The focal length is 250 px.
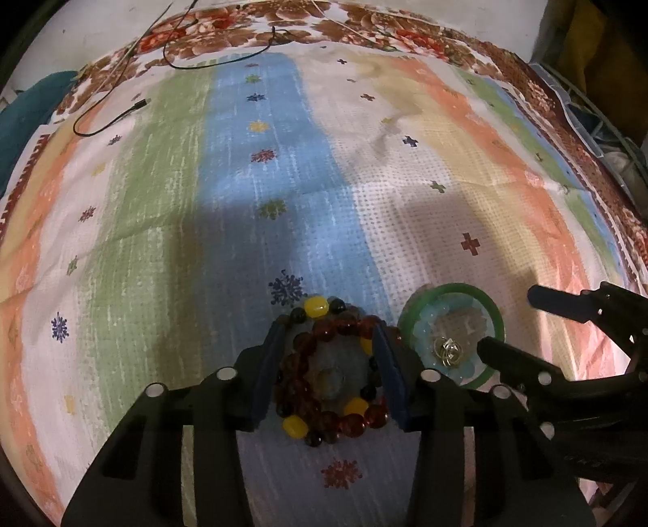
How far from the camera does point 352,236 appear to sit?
0.166 m

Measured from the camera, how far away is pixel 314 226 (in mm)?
165

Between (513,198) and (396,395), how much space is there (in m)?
0.257

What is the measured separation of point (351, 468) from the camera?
0.351ft

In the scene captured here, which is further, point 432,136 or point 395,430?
point 432,136

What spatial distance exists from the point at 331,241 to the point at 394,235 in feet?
0.150

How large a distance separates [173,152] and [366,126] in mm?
196

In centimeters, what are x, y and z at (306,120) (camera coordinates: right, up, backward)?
(-2.2, 14.9, -22.0)

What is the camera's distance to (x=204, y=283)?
0.142 meters

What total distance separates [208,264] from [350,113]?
8.45 inches

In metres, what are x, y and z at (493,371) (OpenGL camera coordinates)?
(0.107, -0.068, -0.126)

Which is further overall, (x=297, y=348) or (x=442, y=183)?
(x=442, y=183)

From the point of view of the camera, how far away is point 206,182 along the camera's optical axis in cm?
17.4

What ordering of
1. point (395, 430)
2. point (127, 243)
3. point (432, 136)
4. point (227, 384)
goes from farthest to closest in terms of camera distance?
1. point (432, 136)
2. point (127, 243)
3. point (395, 430)
4. point (227, 384)

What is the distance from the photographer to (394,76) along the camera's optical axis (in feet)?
1.003

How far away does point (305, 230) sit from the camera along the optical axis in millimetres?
164

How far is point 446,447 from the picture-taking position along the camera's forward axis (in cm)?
4.6

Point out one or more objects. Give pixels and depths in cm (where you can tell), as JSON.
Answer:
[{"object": "green bangle", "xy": [452, 330]}, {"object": "little gold-coloured trinket", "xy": [447, 350], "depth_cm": 14.1}, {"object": "pale blue beaded bracelet", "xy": [425, 328]}, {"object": "small metal ring", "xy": [330, 379]}, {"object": "beaded bracelets", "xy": [324, 417]}, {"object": "thin black cable", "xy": [121, 113]}]
